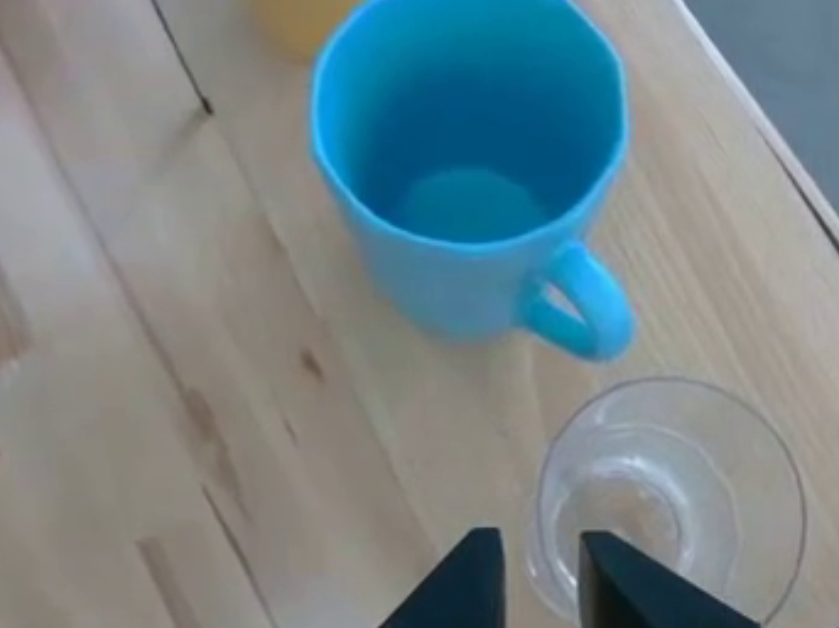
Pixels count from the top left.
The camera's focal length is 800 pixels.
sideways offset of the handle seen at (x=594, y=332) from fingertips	0.022 m to the right
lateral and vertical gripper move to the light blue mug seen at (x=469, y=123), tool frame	0.016 m to the left, 0.058 m up
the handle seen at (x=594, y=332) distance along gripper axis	0.131 m
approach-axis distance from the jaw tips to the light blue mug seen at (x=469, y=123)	0.210 m
